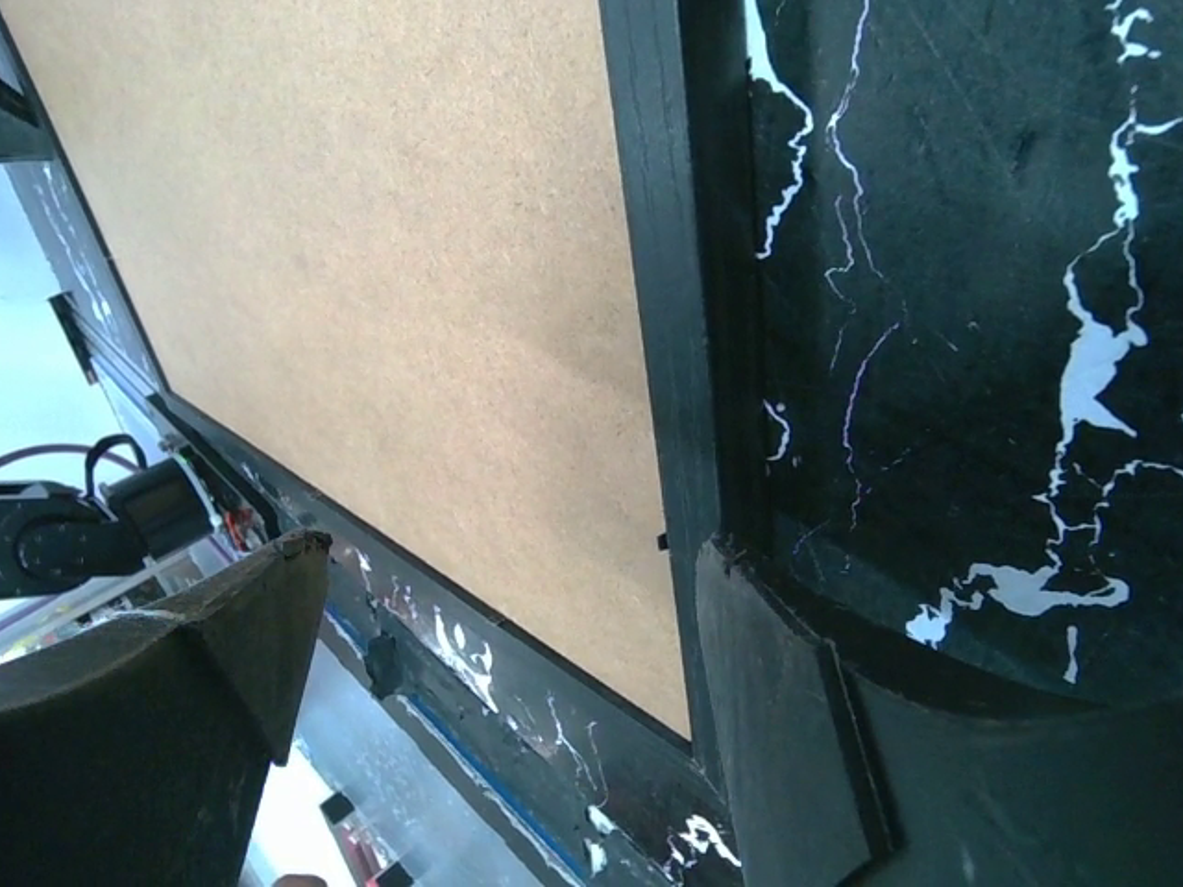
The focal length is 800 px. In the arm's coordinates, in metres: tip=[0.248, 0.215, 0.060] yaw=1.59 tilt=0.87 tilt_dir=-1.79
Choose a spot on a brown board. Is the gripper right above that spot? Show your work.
Brown board: at (346, 167)
Where the gripper would land: (651, 455)
Error right in the picture ≈ -0.110 m
Error up in the picture ≈ 0.032 m
Picture right, in the arm's axes = (cos(yaw), sin(yaw)) = (cos(1.59), sin(1.59)) = (-0.019, 1.000)
Picture up, in the arm's axes = (-sin(yaw), cos(yaw)) = (-1.000, -0.019)
Move = error right × picture right + error up × picture up = -0.110 × (-0.019, 1.000) + 0.032 × (-1.000, -0.019) = (-0.030, -0.111) m
Goal = tip + move = (0.248, 0.215) + (-0.030, -0.111) = (0.218, 0.104) m
Length of the move = √((-0.030)² + (-0.111)²) = 0.115 m
Lined up (within 0.02 m)? 0.115 ≥ 0.02, so no
